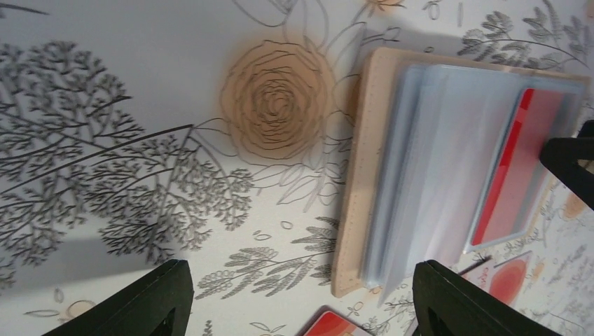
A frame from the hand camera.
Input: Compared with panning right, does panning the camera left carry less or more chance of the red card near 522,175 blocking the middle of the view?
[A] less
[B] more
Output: [A] less
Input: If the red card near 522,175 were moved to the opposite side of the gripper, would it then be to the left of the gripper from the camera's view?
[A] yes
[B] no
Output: [A] yes
